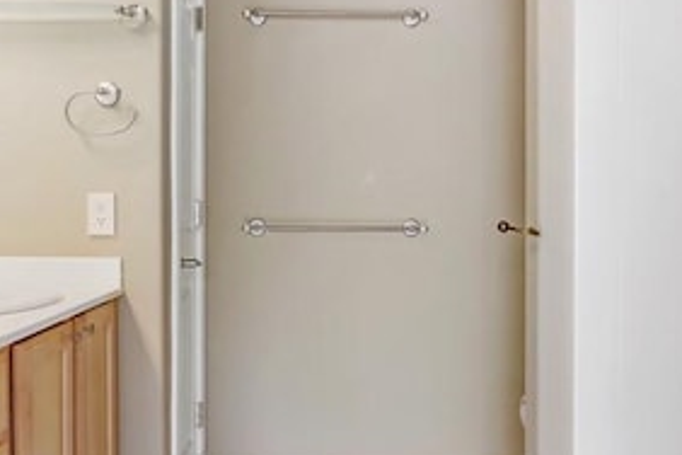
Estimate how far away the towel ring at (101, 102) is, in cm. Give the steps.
Opposite edges: (62, 113), (138, 113)
Actual span ≈ 20.9 cm
Span in the image = 138 - 62 = 76 px
Focal length ≈ 690 px
Depth = focal length * actual span / span in the image = 690 * 20.9 / 76 = 189.7 cm
